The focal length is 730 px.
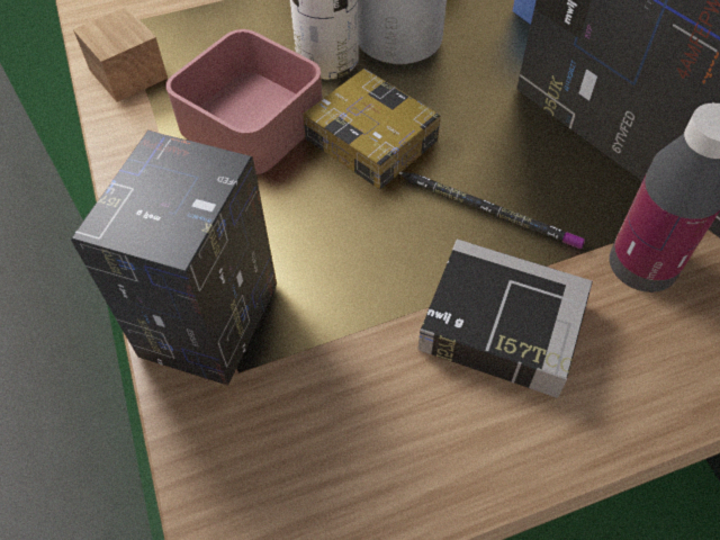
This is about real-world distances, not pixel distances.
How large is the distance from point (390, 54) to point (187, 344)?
0.318 metres

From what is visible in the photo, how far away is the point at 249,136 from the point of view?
0.523m

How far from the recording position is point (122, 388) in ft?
4.803

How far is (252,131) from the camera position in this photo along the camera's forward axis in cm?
52.1

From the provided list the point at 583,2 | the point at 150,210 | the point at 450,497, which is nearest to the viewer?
the point at 150,210

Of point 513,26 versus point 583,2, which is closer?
point 583,2

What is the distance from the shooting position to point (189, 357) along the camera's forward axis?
0.439 m

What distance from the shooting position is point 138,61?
589mm

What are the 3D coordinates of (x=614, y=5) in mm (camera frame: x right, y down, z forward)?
(170, -177, 481)

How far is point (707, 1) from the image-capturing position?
0.427 meters

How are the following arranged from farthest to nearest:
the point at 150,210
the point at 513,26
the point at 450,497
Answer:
the point at 513,26 > the point at 450,497 > the point at 150,210

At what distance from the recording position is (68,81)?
1993mm

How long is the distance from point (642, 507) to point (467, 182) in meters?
1.027

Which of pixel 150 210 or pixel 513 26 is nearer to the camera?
pixel 150 210

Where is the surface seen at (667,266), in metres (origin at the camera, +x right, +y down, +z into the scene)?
(0.199, -0.003, 0.466)

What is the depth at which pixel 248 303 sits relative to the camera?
451 mm

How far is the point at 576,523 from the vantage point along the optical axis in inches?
51.74

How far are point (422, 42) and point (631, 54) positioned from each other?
18.0 cm

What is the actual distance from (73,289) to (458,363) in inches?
39.46

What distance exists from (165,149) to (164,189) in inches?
1.14

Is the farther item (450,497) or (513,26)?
(513,26)

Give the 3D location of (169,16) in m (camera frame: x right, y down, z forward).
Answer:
(-0.173, -0.231, 0.665)

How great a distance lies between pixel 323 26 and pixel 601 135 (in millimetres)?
231
